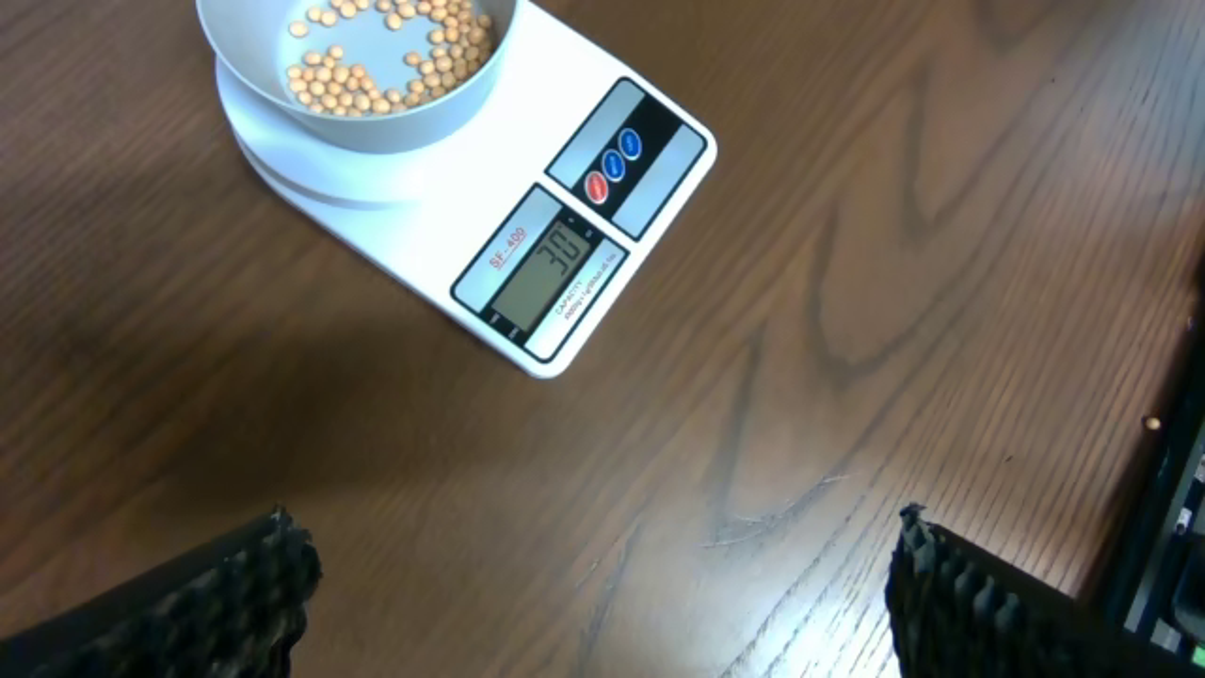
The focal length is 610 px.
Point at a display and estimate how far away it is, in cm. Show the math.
Location: (562, 251)
Endpoints: (509, 318), (575, 232)
Span in pixels = √((575 - 509)² + (318 - 232)²) = 108 px
Real span ≈ 5.1 cm
Depth = focal length × real span / span in pixels = 610 × 5.1 / 108 = 28.8 cm
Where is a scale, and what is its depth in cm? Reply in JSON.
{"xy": [513, 217], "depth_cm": 28.0}
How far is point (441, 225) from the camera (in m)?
0.27
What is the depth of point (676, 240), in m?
0.31
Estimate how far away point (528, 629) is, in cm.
26.2
